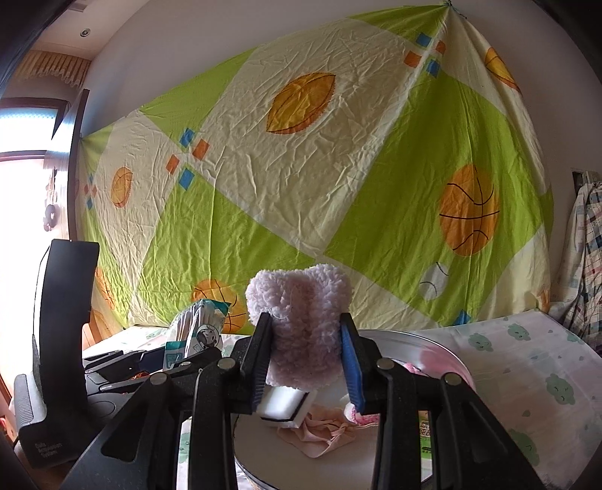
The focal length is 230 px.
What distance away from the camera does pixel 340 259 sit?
417 millimetres

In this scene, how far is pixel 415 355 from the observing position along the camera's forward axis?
0.28 meters

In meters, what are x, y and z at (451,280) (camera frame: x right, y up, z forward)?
(0.273, -0.039, 0.365)

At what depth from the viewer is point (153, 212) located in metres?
0.48

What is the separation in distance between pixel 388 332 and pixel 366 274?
0.14 meters

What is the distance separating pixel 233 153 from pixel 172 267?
0.30 m

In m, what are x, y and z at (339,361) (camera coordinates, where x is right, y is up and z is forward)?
(0.019, -0.055, 0.115)

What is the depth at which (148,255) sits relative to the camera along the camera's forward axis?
20.19 inches

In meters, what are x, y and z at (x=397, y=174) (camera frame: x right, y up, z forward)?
(0.161, 0.146, 0.355)

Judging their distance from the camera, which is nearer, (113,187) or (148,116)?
(148,116)

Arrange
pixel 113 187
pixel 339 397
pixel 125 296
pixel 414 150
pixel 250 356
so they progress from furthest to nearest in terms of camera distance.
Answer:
1. pixel 125 296
2. pixel 113 187
3. pixel 414 150
4. pixel 339 397
5. pixel 250 356

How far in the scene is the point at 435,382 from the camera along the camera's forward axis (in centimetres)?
6.8

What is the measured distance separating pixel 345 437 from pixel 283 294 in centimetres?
17.8

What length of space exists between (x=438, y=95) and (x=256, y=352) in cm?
48.5

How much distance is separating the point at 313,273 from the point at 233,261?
33.9 centimetres

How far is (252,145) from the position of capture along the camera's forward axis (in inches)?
15.48

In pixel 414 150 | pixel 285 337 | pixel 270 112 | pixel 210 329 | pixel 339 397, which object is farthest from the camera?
pixel 270 112

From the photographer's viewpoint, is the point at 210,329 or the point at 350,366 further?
the point at 210,329

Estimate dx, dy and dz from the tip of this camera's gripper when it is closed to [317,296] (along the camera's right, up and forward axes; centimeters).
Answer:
(0.7, 1.6, 0.0)

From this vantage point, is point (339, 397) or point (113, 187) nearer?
point (339, 397)

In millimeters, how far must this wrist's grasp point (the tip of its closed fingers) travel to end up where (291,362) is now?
26

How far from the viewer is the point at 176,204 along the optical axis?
0.46m

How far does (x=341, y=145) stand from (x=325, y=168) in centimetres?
5.0

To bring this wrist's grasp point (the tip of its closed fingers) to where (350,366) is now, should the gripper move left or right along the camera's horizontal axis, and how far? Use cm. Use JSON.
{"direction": "right", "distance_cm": 1.8}

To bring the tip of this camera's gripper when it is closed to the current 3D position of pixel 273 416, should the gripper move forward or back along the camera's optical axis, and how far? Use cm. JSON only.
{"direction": "forward", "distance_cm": 7.2}

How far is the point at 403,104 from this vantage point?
31.2cm

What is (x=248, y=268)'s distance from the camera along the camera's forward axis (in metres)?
0.45
